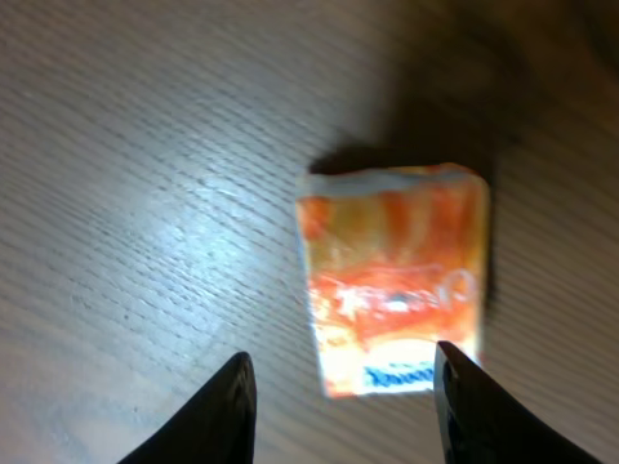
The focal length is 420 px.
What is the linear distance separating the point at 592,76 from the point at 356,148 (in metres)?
0.074

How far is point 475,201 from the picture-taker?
0.117 m

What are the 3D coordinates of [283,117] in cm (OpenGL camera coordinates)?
(-0.8, 3.7, -13.4)

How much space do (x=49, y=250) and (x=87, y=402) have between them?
76mm

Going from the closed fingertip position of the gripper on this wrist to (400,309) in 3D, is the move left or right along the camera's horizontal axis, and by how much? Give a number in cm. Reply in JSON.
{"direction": "right", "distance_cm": 2.2}

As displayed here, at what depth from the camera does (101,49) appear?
0.433 feet

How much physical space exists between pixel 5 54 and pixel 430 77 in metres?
0.133

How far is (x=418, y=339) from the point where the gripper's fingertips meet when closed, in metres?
0.041

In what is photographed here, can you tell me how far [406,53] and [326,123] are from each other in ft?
0.104

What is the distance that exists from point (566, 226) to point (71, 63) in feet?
0.561

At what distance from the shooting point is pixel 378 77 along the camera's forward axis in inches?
4.98

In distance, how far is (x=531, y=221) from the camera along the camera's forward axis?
0.455ft

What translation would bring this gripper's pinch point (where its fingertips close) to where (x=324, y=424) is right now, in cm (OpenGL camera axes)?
(0.2, -5.1, -9.0)

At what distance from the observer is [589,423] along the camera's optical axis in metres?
0.170

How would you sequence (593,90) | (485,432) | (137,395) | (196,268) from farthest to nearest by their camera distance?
(137,395) → (196,268) → (593,90) → (485,432)

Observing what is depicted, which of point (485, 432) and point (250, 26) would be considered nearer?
point (485, 432)

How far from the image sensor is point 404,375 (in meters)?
0.130

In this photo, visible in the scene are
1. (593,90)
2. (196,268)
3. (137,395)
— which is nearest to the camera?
(593,90)

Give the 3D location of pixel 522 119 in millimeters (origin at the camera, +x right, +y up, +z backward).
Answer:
(67, 35, -126)

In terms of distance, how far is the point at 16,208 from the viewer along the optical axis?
0.516 ft

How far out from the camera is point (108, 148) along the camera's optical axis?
144 mm

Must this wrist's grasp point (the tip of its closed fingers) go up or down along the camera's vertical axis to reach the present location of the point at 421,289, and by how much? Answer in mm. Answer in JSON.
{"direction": "up", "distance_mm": 18}

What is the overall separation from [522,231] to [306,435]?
5.02 inches

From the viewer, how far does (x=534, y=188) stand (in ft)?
0.441

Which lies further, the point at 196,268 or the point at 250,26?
the point at 196,268

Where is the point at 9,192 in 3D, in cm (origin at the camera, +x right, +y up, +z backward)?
(-10.7, 1.4, -15.5)
